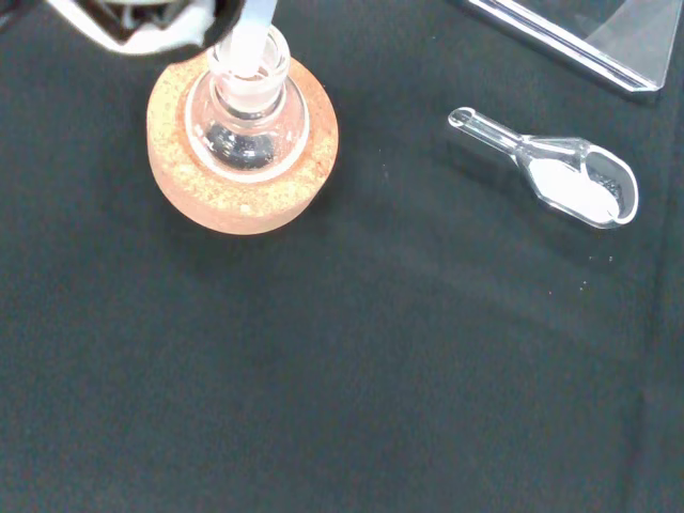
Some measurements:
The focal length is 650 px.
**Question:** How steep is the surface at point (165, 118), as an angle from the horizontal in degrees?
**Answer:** Roughly 20 deg

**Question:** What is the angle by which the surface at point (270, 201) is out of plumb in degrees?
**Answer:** Roughly 83 deg

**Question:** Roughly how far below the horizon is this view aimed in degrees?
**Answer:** Roughly 68 deg

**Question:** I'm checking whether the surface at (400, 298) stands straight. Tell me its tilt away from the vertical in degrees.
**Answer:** Roughly 90 deg

